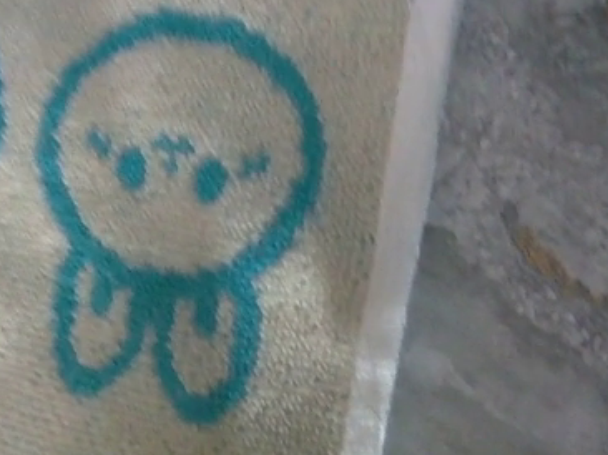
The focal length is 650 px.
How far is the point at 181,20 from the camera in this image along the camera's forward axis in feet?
0.376

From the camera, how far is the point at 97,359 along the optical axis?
0.367 ft

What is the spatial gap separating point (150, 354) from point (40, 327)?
2.2 centimetres

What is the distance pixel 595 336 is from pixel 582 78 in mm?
42

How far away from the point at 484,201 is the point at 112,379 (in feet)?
0.231

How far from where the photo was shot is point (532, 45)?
109 mm

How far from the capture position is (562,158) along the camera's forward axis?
0.357ft

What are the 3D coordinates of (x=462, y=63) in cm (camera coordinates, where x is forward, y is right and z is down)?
(11.0, 2.6, -2.7)

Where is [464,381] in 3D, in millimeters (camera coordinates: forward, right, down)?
(110, 27, 26)

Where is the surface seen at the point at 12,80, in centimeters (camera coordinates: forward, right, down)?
(11.6, -5.3, -2.7)

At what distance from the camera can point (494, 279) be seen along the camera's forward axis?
11.0 centimetres

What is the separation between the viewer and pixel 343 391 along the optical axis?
108 mm

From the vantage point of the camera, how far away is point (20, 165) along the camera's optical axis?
0.115m

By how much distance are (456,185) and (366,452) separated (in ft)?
0.154

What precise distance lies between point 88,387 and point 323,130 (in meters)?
0.061

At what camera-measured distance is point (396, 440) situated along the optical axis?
111 mm

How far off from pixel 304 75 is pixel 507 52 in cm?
3.3

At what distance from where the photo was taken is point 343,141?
11.0cm
